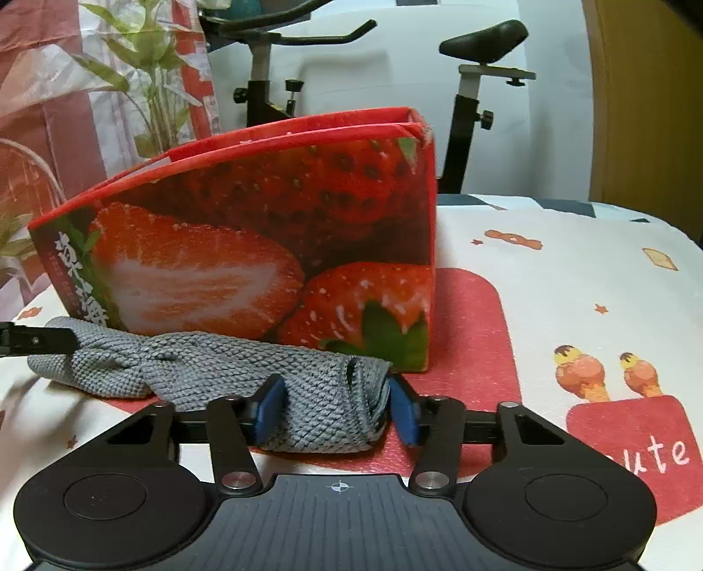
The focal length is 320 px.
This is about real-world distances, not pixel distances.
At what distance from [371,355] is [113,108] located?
0.687m

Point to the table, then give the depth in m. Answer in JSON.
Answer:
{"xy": [571, 272], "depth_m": 0.229}

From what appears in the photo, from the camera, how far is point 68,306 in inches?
8.64

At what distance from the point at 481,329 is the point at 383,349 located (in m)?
0.075

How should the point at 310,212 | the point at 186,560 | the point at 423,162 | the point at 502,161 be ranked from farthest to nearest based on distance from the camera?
the point at 502,161 → the point at 310,212 → the point at 423,162 → the point at 186,560

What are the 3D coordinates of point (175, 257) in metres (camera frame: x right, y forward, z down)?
(-0.086, 0.159, -0.026)

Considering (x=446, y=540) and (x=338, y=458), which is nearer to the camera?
(x=446, y=540)

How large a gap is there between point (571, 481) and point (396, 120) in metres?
0.326

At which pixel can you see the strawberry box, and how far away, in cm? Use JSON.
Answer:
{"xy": [264, 237], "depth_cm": 14.3}

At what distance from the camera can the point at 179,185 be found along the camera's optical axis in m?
0.133

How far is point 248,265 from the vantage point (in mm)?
154

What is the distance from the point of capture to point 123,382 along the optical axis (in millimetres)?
181

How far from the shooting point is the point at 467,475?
0.376 feet

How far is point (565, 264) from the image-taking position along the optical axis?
241 millimetres

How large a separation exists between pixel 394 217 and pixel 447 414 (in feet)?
0.254

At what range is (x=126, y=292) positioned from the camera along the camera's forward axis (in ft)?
0.611

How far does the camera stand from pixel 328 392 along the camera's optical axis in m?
0.124

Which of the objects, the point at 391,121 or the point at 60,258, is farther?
the point at 391,121

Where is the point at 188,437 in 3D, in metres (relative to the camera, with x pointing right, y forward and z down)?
(-0.045, 0.086, 0.040)

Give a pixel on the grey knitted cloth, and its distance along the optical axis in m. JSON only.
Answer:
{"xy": [229, 365], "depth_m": 0.165}
